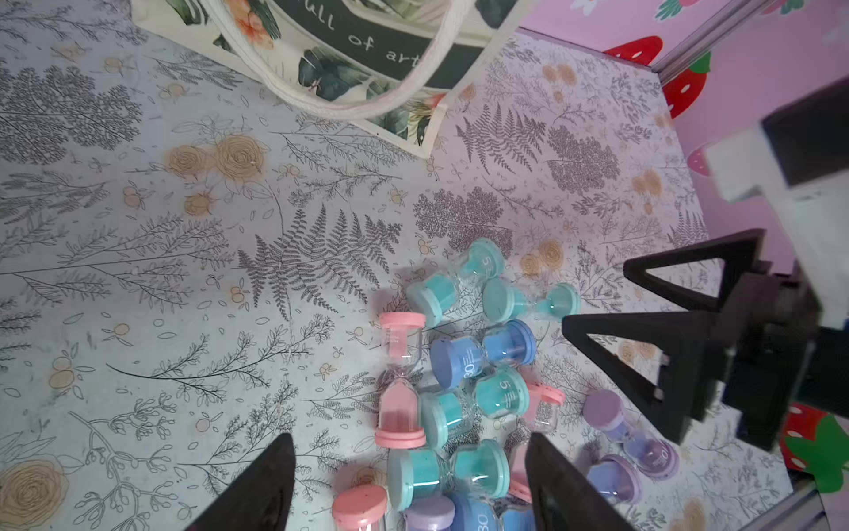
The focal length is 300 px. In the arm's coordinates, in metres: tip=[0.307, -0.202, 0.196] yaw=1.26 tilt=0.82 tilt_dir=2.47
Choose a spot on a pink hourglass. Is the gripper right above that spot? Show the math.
Pink hourglass: pixel (400, 410)
Where the gripper would land: (341, 395)
Offset right in the image ≈ 0.045 m
Offset up in the image ≈ -0.010 m
Image right, in the arm's axes = (cos(yaw), sin(yaw)) = (cos(1.26), sin(1.26)) = (0.306, 0.952)
Image up, in the arm's axes = (-sin(yaw), cos(yaw)) = (-0.952, 0.306)
Move = offset right × image right + offset up × image up = 0.045 × (0.306, 0.952) + (-0.010) × (-0.952, 0.306) = (0.023, 0.040) m
New position = tip + move = (0.307, -0.202) + (0.023, 0.040) = (0.330, -0.162) m
Length of the move = √(0.023² + 0.040²) = 0.046 m
Lined up (within 0.02 m)? 0.046 ≥ 0.02, so no
